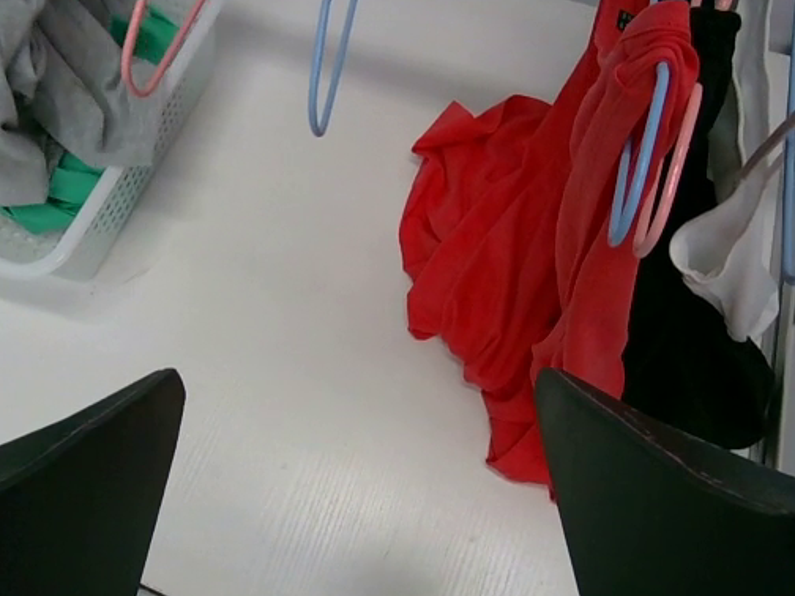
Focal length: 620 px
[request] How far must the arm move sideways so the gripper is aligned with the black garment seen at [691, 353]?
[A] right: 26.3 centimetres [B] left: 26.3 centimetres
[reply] [A]
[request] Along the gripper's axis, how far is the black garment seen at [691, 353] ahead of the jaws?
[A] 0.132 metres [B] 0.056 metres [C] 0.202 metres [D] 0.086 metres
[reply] [C]
